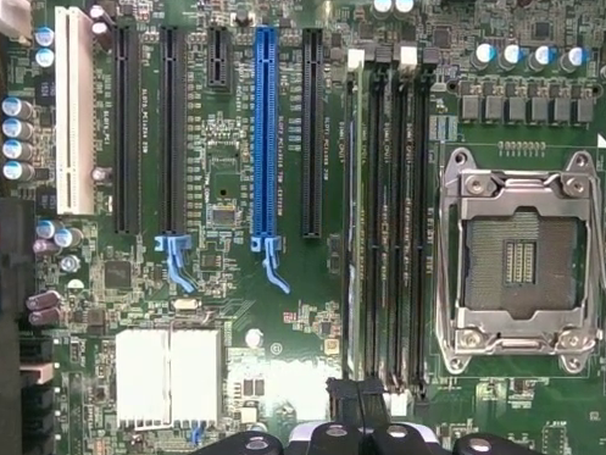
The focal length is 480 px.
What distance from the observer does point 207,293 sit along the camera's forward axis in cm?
22.4

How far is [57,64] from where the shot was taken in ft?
0.69

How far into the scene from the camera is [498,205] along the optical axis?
0.21 m

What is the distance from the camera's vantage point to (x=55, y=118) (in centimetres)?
22.5

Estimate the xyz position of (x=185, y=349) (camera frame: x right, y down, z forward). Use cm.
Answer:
(-5.2, 5.5, 21.6)

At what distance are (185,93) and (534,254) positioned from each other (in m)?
0.18

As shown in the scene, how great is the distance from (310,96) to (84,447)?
7.60 inches

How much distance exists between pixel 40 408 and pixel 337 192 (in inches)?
6.53

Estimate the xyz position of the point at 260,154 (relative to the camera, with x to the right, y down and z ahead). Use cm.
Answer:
(-1.9, -3.2, 21.6)

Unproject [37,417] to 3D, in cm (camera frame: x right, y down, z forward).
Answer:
(-12.0, 8.6, 22.1)

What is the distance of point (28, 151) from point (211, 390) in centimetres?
13.4

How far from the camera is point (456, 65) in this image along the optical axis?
21.8 cm

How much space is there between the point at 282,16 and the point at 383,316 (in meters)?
0.14

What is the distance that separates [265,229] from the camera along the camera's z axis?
0.22 metres

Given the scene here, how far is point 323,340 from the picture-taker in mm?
222

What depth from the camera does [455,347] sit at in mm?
214

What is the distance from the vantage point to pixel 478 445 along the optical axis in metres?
0.09

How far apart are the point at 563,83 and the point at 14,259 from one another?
255mm
